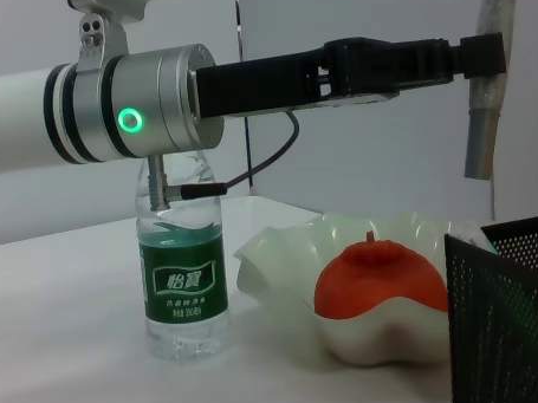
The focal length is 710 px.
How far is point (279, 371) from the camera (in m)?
0.47
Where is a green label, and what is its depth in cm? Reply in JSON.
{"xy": [185, 278], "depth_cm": 48.3}
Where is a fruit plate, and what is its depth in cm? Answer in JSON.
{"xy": [284, 260], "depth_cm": 57.5}
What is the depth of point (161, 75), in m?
0.39
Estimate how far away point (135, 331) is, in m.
0.56
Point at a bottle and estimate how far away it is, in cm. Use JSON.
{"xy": [181, 233], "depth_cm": 48.2}
